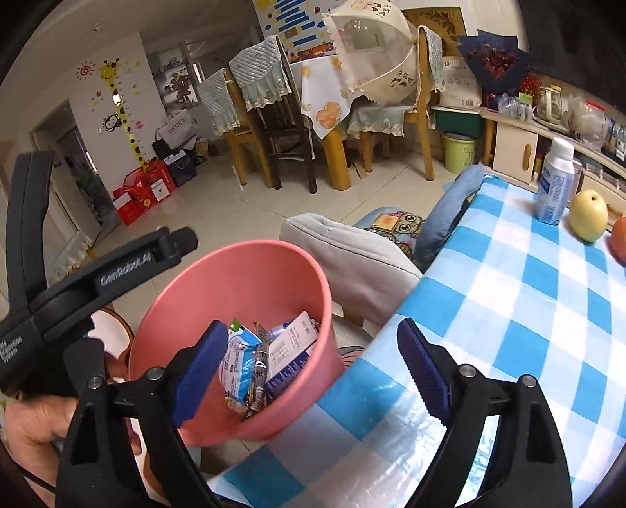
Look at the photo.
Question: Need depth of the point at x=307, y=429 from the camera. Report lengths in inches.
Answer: Maybe 6.2 inches.

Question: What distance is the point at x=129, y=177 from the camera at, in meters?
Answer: It's roughly 2.102 meters from the lens.

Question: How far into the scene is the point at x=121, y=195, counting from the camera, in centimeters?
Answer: 196.4 centimeters.

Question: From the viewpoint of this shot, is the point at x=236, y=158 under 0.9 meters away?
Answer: no

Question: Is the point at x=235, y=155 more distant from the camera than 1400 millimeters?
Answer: yes

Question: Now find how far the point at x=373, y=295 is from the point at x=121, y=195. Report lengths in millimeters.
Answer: Just about 2882 millimeters.

